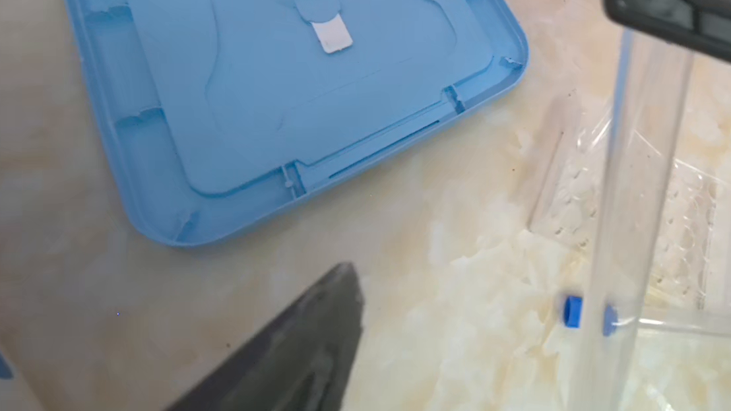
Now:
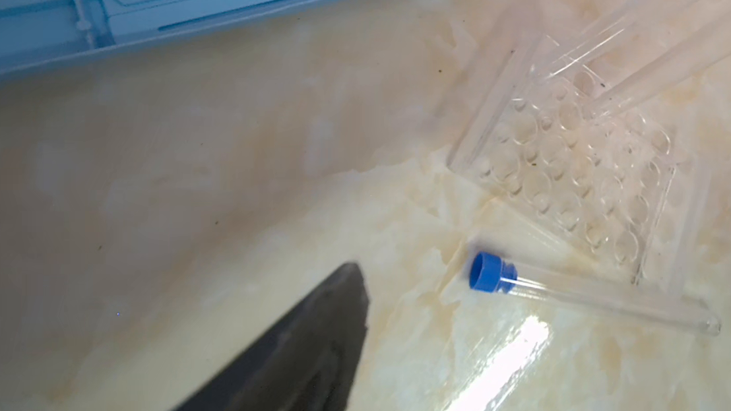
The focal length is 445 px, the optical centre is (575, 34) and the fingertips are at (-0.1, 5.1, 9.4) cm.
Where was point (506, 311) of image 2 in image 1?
[597, 353]
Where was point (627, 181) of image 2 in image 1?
[676, 218]
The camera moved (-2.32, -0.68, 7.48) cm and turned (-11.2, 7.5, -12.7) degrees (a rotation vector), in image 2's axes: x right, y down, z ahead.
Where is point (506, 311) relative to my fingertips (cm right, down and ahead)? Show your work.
Match in image 1: (597, 353)
Lens distortion: small
Corrected for the turn = (597, 353) rotated by (11.2, -7.5, 12.7) degrees = (485, 231)
Parallax in y = 231 - 311 = -80 px
Pixels from centre = 231 - 34 = 197 px
Depth = (focal length × move down - pixels from centre × move ahead) / parallax = (445 × (-0.68) - 197 × 7.48) / (-80) = (-302.6 - 1473.56) / (-80) = -1776.16 / (-80) = 22.2 cm
Right of the camera ≈ -3.4 cm
Down from the camera ≈ 13.0 cm
Offset = (right, down, depth) - fingertips = (-3.4, 13.0, 22.2) - (-0.1, 5.1, 9.4) = (-3.3, 7.9, 12.8) cm
Would the fingertips close on that exact spot? no
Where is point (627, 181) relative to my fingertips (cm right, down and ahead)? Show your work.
Match in image 1: (676, 218)
Lens distortion: small, but non-square pixels can throw off triangulation
Estimated depth ≈ 27.4 cm
Right of the camera ≈ 3.2 cm
Down from the camera ≈ 8.4 cm
Offset = (right, down, depth) - fingertips = (3.2, 8.4, 27.4) - (-0.1, 5.1, 9.4) = (3.3, 3.3, 18.0) cm
Would the fingertips close on that exact spot? no
